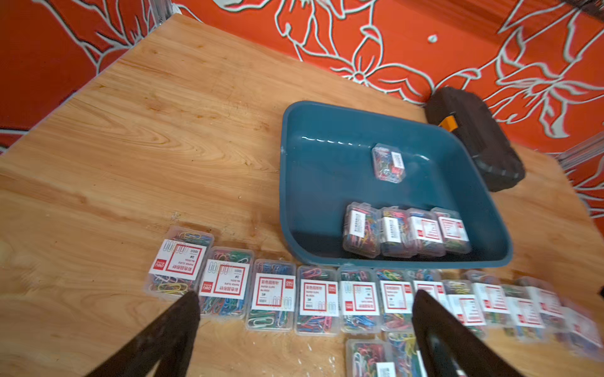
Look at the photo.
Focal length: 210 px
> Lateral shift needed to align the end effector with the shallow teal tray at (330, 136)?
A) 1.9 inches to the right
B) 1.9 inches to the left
A
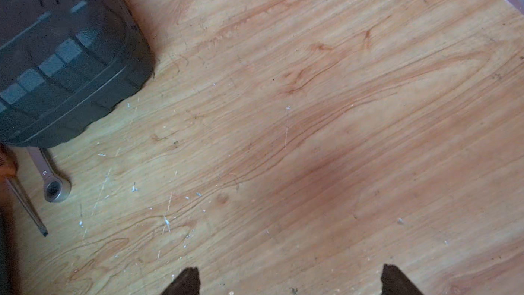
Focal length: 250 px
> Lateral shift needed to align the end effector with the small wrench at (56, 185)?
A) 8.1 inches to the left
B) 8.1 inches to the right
A
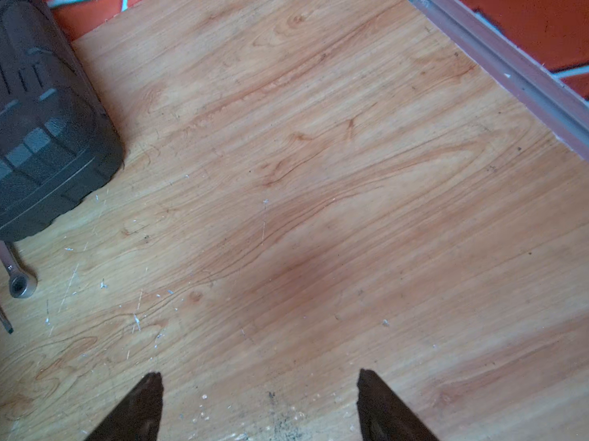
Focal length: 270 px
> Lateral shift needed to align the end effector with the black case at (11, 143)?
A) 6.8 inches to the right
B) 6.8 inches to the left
B
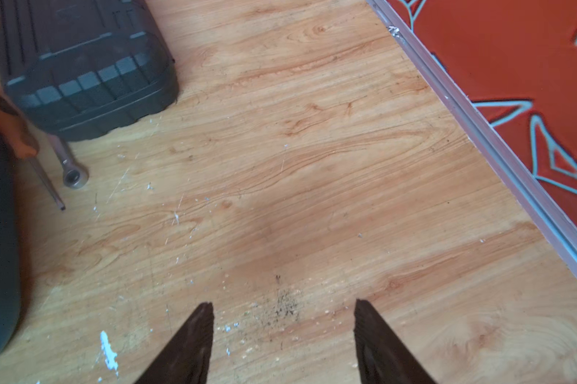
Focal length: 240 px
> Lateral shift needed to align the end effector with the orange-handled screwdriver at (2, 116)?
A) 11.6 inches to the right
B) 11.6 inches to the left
B
